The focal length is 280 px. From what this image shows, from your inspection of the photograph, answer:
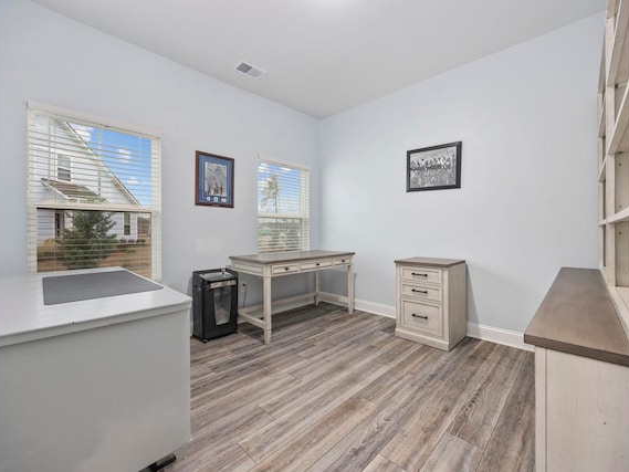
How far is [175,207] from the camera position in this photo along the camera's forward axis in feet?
9.41

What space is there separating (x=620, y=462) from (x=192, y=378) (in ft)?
7.40

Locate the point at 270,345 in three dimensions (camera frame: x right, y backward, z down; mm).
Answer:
(-442, -2720, 1069)

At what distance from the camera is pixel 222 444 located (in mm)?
1467

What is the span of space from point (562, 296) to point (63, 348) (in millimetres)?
2226

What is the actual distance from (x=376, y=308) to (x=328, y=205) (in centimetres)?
167

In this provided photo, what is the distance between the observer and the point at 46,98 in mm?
2124

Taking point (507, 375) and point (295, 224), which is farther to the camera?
point (295, 224)

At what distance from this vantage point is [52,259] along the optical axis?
2.18m

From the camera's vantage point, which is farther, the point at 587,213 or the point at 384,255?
the point at 384,255

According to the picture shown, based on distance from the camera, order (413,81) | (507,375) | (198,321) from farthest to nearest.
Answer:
1. (413,81)
2. (198,321)
3. (507,375)

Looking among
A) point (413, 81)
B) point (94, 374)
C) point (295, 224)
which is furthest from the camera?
point (295, 224)

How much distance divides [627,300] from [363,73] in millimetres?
2932

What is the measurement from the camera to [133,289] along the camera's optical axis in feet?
4.90

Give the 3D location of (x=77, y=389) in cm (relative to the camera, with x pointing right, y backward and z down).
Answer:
(-87, -100, 57)

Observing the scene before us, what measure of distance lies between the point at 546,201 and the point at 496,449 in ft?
6.95

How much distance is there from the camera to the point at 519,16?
91.3 inches

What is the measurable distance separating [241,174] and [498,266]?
118 inches

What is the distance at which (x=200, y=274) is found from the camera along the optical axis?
114 inches

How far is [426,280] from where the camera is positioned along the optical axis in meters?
2.78

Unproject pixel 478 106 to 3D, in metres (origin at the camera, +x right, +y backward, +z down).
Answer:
(1.67, -2.95, -1.33)

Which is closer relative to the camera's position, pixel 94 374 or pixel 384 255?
pixel 94 374

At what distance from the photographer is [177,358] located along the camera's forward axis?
1253 millimetres
